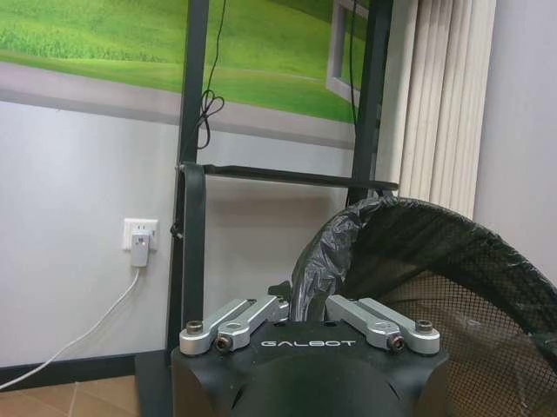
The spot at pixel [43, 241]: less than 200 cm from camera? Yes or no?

yes

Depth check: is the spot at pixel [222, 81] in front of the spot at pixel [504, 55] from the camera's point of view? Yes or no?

yes

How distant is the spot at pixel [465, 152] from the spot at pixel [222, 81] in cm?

82.1 cm

